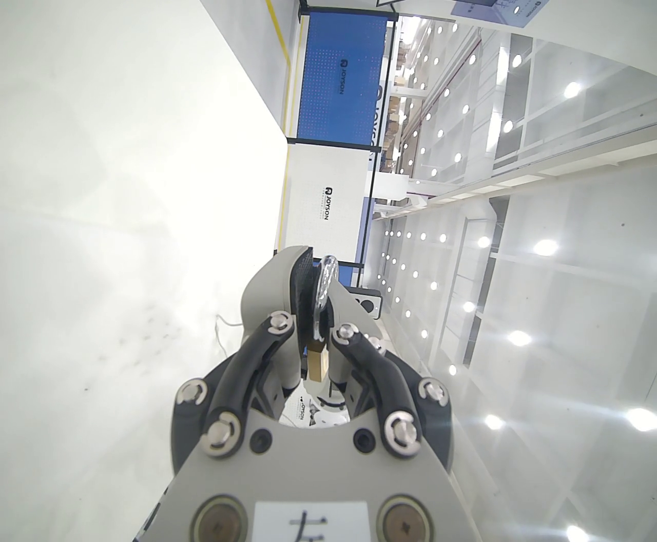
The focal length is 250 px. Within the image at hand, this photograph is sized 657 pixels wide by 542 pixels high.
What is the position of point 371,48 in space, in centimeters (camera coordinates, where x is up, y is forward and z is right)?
(221.4, 232.5, 51.6)

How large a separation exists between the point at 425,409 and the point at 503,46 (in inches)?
254.10

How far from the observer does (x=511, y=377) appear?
377.9 centimetres

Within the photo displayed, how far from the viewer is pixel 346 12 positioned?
7.480ft

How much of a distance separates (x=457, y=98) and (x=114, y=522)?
7.198 m

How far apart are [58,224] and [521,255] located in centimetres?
518.5

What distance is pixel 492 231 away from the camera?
178.67 inches

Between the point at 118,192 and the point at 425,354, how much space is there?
22.248 ft

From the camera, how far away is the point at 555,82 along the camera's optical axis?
317.8 cm

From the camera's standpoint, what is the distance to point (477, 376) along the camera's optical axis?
4.396 metres

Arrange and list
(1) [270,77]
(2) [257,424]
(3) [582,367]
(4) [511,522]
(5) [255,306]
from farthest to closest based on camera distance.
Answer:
(4) [511,522] → (3) [582,367] → (1) [270,77] → (5) [255,306] → (2) [257,424]

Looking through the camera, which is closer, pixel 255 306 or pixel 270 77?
pixel 255 306

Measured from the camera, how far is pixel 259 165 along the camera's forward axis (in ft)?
1.492

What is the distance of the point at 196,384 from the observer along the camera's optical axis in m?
0.075

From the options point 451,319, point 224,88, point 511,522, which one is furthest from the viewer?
point 451,319

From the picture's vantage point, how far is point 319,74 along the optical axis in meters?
2.401

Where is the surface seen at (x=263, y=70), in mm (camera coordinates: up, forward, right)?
(1479, 1744, -412)

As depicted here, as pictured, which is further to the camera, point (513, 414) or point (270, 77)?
point (513, 414)

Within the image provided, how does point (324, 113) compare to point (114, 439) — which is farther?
point (324, 113)

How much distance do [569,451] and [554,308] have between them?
6.174ft

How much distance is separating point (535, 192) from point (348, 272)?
11.684ft

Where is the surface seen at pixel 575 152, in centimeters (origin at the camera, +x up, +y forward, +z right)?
(156.7, 294.0, 336.6)

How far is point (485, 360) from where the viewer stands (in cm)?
429.3
